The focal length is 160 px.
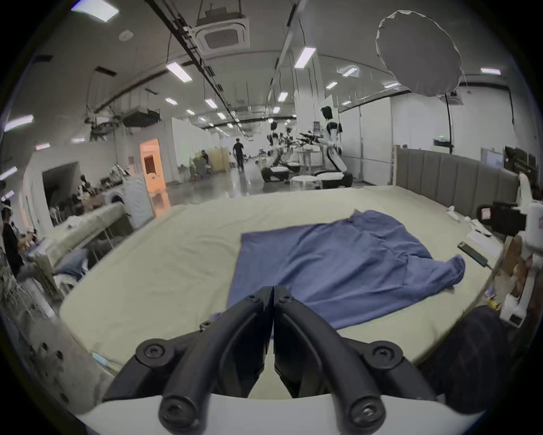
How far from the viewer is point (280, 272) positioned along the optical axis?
387mm

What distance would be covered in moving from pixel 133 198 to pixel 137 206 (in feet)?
0.492

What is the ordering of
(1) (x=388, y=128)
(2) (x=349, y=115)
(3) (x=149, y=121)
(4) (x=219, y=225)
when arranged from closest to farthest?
(4) (x=219, y=225) → (1) (x=388, y=128) → (2) (x=349, y=115) → (3) (x=149, y=121)

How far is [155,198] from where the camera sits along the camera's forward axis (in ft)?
14.161

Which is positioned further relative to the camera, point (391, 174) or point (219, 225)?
point (391, 174)

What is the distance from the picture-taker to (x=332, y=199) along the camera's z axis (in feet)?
3.067

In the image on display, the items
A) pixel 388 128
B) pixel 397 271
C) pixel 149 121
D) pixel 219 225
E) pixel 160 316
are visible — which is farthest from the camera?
pixel 149 121

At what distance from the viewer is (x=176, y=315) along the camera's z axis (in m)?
0.270

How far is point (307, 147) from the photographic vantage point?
12.832 ft

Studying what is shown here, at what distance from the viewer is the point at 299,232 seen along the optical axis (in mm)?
573

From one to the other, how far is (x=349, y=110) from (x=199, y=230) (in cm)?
435.4

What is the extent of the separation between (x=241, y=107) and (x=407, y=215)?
9.454m

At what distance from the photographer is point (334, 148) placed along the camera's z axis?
254.9 centimetres

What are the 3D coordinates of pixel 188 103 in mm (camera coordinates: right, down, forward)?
(-4419, -6104, 6356)

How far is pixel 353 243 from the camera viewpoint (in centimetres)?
46.7

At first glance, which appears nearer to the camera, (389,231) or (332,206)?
(389,231)

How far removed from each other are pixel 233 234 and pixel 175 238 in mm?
270

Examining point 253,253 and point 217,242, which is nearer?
point 253,253

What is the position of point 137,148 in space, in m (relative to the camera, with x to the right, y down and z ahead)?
(-6.445, -3.348, 5.421)

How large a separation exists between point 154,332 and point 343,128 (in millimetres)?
4891

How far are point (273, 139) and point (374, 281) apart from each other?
156.85 inches

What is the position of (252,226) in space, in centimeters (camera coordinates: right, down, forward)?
(-8.1, 3.3, 67.8)

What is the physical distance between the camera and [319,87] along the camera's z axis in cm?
482.4
